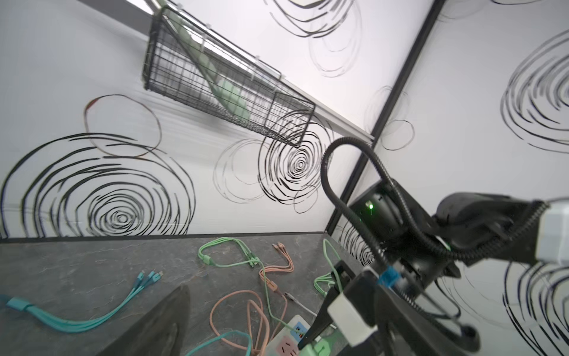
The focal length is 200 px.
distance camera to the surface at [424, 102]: 71.8 cm
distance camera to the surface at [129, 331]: 6.6 cm
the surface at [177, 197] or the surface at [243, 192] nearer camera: the surface at [177, 197]
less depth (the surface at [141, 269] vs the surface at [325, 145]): the surface at [141, 269]
